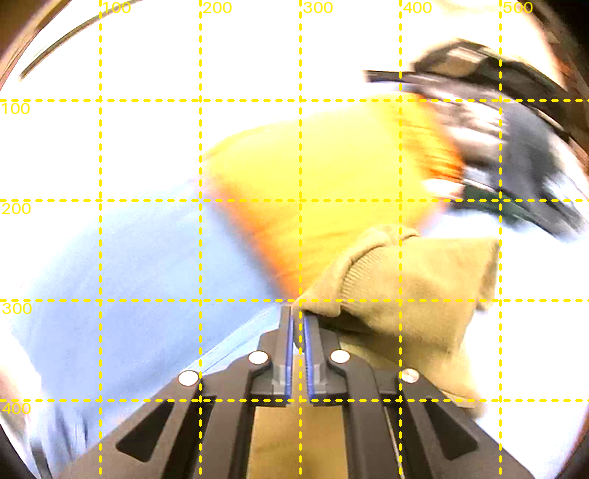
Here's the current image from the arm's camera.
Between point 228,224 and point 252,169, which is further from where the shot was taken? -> point 228,224
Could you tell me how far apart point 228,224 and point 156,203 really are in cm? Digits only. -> 16.8
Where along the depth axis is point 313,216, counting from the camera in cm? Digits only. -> 39.4
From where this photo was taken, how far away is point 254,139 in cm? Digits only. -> 38.6
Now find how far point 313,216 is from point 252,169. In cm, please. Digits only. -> 14.1
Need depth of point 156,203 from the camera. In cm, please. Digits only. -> 39.4
